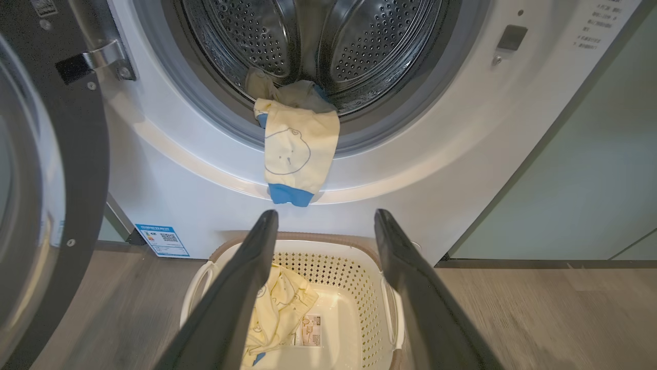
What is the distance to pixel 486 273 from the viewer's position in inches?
23.64

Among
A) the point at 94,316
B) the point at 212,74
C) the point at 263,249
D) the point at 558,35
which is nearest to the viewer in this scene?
the point at 263,249

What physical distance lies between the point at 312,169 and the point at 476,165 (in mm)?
224

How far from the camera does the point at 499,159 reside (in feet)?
1.08

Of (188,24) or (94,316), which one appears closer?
(188,24)

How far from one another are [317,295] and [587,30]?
549 millimetres

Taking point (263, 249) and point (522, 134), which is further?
point (522, 134)

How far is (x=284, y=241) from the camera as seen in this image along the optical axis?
0.45 meters

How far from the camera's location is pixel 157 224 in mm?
444

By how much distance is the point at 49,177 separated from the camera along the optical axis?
0.494ft

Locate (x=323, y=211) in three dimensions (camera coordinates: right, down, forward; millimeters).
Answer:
(-6, 51, 411)

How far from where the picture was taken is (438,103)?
296 millimetres

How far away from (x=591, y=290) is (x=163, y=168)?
0.98 meters

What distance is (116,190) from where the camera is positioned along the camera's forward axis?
377 millimetres

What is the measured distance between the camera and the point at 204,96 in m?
0.29

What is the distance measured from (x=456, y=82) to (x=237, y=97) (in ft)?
0.93

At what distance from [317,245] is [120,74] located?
0.37m

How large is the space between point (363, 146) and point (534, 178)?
0.26 metres

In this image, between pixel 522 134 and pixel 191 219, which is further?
pixel 191 219

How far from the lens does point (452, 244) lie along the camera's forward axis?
1.596ft

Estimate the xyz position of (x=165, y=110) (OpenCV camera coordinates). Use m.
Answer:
(-0.200, -0.087, 0.302)

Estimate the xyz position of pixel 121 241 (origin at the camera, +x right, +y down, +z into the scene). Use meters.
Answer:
(-0.417, 0.124, 0.492)

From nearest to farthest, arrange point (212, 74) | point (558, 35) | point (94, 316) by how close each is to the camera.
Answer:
point (558, 35) < point (212, 74) < point (94, 316)
